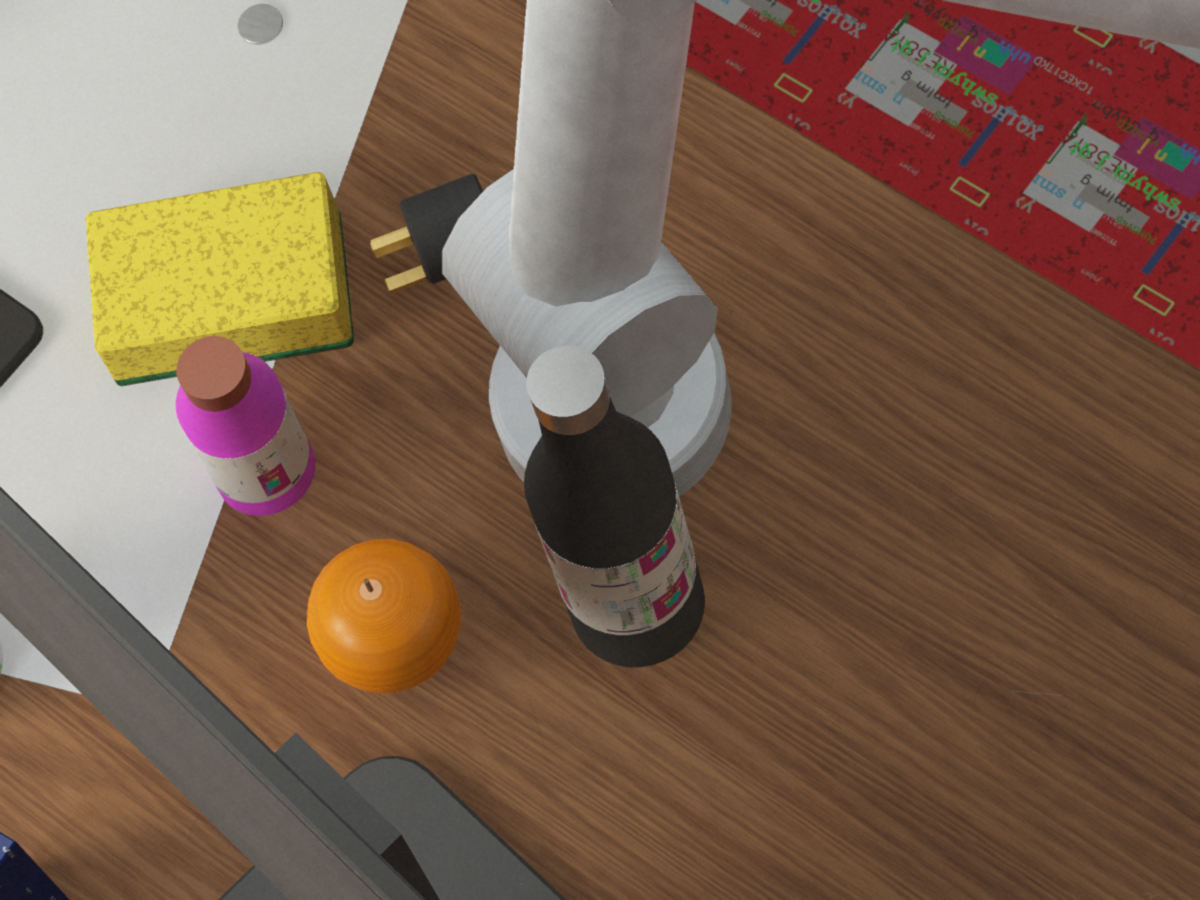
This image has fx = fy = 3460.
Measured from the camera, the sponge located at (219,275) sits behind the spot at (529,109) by 0.25 m.
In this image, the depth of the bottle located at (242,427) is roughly 1.50 m.
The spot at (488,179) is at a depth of 1.63 m.
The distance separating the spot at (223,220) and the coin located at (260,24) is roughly 0.13 m.
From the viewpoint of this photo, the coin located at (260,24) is 1.67 m away.
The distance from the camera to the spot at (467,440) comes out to 1.57 m.
